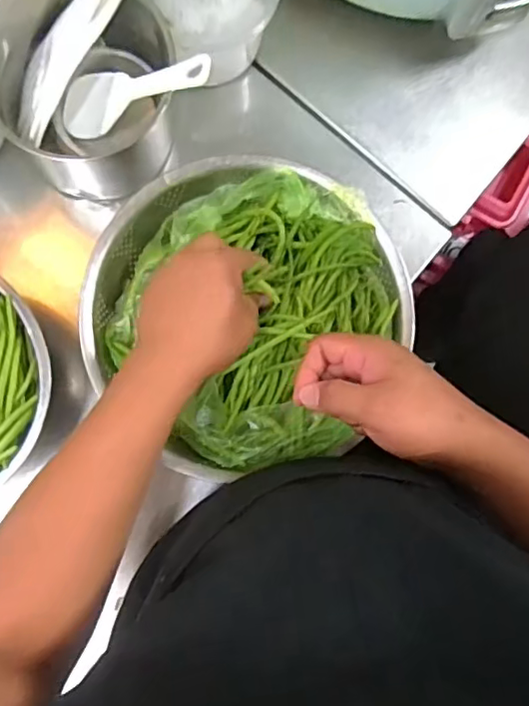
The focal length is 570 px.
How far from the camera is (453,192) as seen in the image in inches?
26.36

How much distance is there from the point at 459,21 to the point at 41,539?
0.62 metres

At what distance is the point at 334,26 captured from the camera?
68.2cm

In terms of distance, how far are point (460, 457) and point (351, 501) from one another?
82mm

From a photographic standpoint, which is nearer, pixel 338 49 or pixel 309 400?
pixel 309 400

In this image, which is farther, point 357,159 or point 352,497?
point 357,159

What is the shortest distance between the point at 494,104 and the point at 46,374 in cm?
57.9

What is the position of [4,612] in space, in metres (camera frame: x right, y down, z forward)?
(-0.159, 0.159, 0.332)

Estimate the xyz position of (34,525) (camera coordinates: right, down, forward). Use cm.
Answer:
(-15.1, 11.4, 36.2)

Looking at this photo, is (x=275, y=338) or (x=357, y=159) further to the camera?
(x=357, y=159)

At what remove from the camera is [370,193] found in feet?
2.15

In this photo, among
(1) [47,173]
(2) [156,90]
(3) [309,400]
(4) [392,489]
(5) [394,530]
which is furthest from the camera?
(1) [47,173]

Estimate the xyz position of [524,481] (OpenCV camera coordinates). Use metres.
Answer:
(0.166, 0.084, 0.369)

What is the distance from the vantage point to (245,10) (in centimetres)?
57.6

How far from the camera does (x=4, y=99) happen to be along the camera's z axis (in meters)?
0.56

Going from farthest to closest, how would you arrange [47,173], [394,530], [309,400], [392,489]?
[47,173] → [309,400] → [392,489] → [394,530]

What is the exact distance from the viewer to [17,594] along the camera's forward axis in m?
0.34

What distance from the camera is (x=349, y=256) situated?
22.55 inches

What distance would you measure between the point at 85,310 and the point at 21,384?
90 millimetres

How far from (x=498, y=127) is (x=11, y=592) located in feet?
2.25

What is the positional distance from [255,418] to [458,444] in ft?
0.65

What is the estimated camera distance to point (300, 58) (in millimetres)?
681

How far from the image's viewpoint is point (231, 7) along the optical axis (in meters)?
0.57
